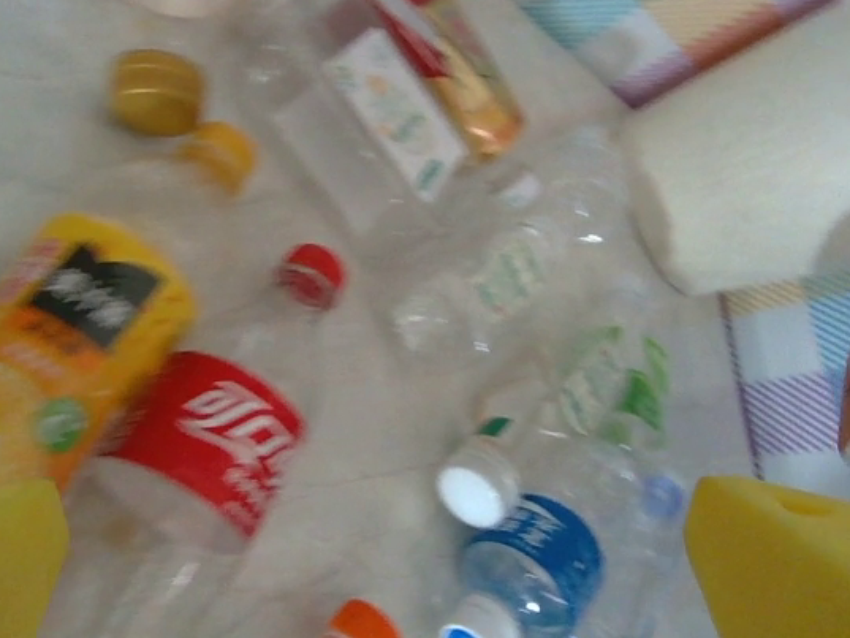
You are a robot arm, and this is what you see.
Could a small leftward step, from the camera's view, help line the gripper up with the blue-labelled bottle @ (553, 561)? No
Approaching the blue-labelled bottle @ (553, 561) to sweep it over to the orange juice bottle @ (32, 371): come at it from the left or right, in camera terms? Right
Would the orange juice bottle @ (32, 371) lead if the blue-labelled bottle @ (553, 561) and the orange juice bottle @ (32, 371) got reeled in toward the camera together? Yes
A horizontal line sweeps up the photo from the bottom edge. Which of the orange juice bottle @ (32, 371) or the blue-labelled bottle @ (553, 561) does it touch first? The blue-labelled bottle
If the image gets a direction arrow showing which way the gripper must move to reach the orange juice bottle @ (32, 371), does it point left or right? Left
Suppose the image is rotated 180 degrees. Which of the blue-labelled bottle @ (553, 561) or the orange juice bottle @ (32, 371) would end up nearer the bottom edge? The orange juice bottle
